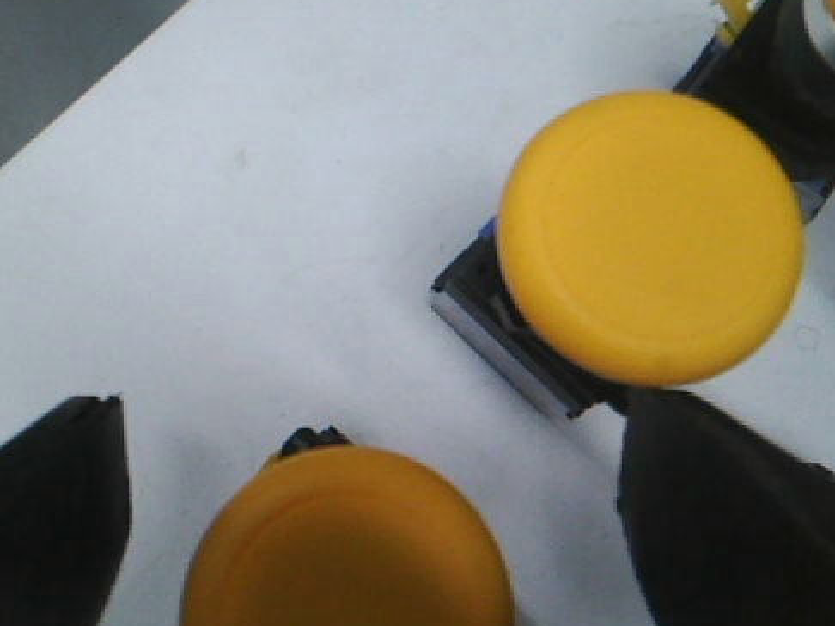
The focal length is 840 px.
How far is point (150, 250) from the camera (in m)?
0.18
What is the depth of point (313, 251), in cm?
18.2
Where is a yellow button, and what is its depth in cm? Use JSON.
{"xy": [349, 582], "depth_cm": 9.6}
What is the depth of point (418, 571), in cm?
9.6
